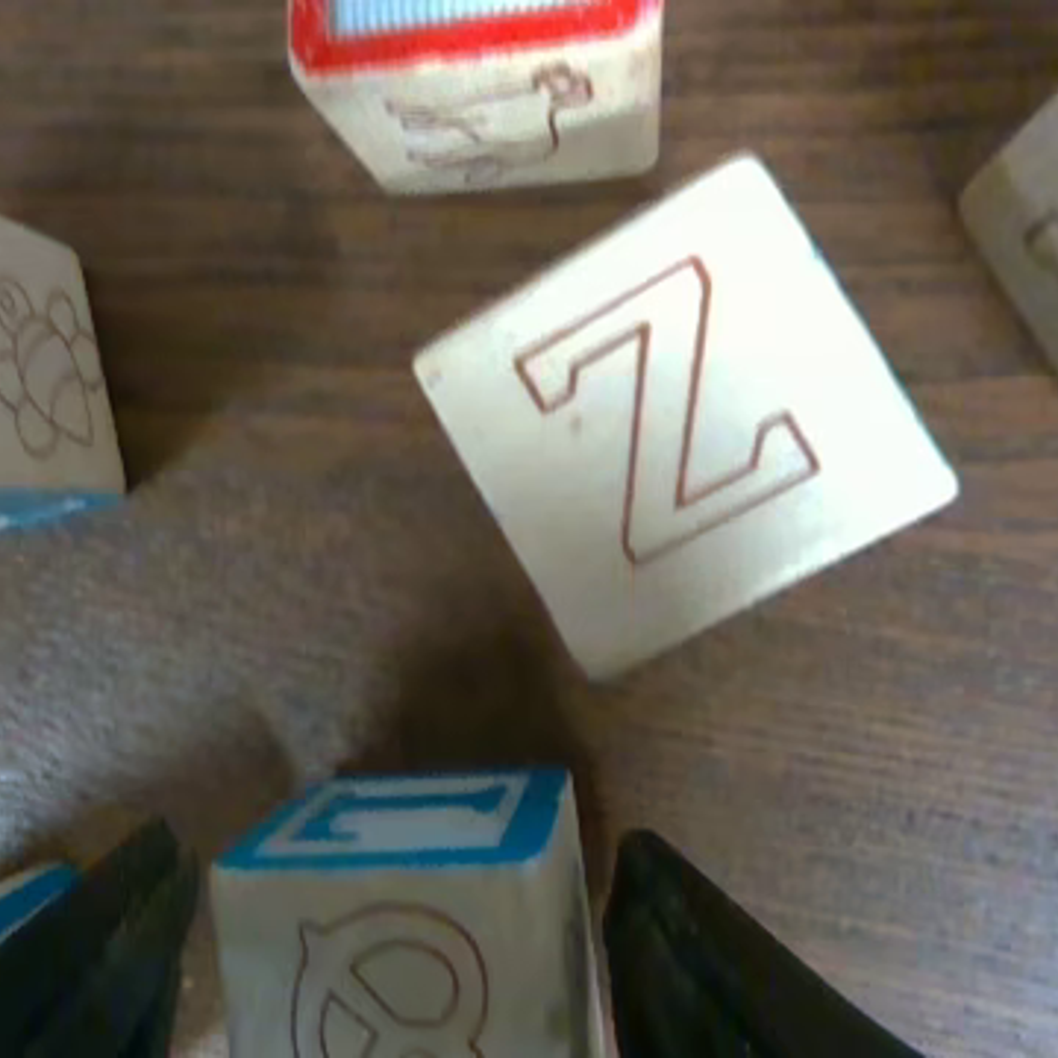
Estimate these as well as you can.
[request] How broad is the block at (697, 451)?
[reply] 30 millimeters
